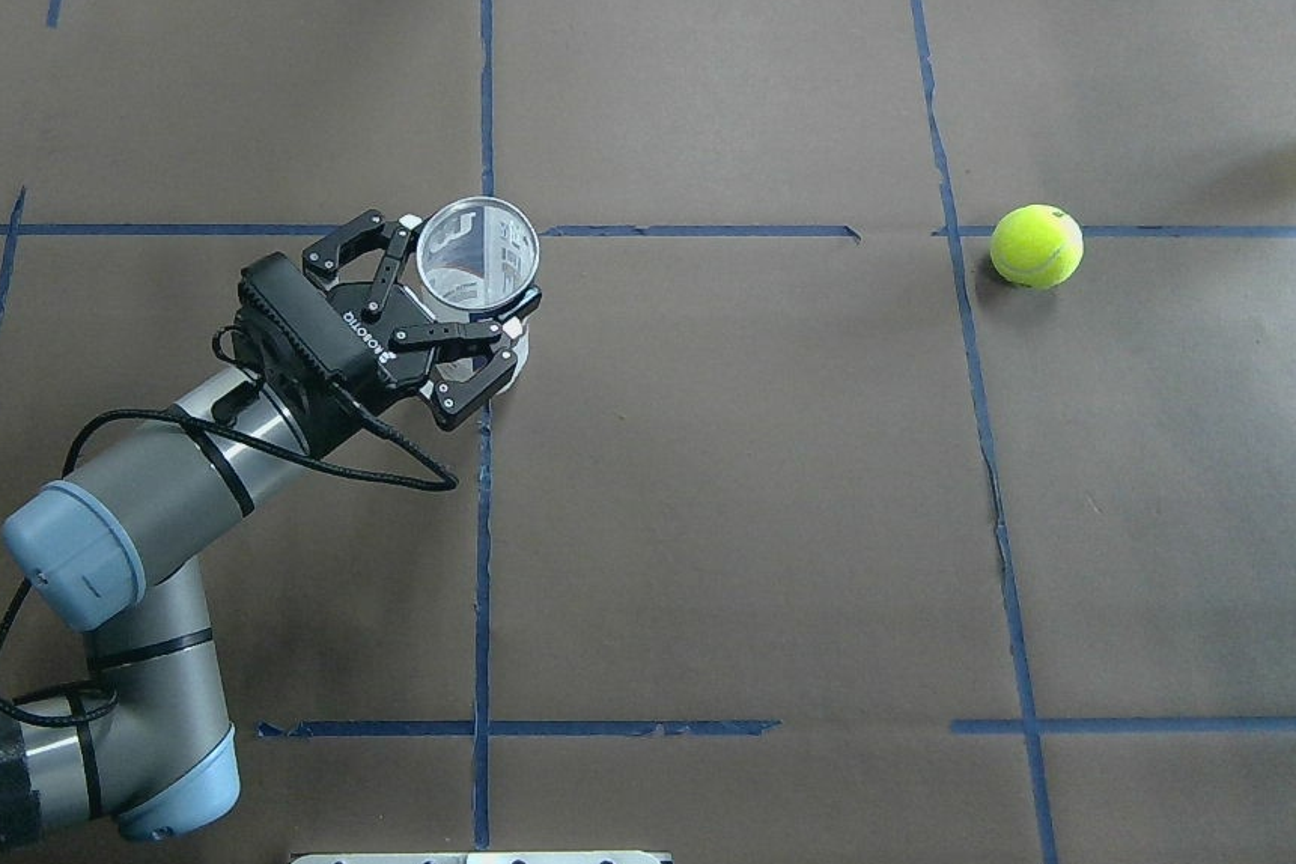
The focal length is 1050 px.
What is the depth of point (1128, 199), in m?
0.911
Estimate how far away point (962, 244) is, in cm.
89.5
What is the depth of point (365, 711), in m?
0.759
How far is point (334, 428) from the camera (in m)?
0.595
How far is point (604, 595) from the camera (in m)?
0.791
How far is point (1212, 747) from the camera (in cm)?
75.8
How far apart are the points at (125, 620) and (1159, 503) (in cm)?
76.2
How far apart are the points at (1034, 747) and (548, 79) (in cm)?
66.2
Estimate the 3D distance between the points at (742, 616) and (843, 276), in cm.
30.1
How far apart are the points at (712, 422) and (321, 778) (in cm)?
39.5
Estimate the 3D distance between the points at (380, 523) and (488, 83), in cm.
40.5
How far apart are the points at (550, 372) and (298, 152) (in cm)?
29.9
